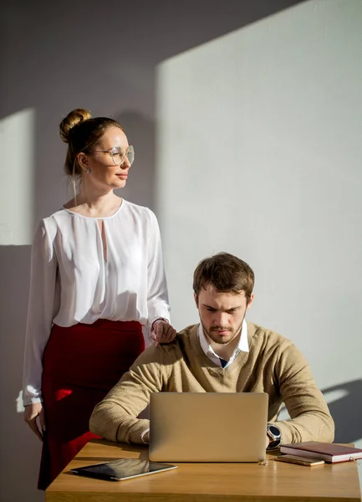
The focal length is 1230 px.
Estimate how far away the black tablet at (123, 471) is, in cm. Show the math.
Opposite edges: (69, 472), (176, 466)
Actual size across the view ≈ 30.1 cm
Apparent size = √((176 - 69)² + (472 - 466)²) = 107 px
Depth = focal length · actual size / apparent size = 1230 · 30.1 / 107 = 346.0 cm
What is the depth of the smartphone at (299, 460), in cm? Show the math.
Opposite edges: (275, 457), (323, 464)
Actual size across the view ≈ 14.2 cm
Apparent size = √((323 - 275)² + (464 - 457)²) = 49 px
Depth = focal length · actual size / apparent size = 1230 · 14.2 / 49 = 356.4 cm
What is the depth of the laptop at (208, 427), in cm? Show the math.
Opposite edges: (149, 425), (267, 425)
Actual size across the view ≈ 34.1 cm
Apparent size = 267 - 149 = 118 px
Depth = focal length · actual size / apparent size = 1230 · 34.1 / 118 = 355.4 cm
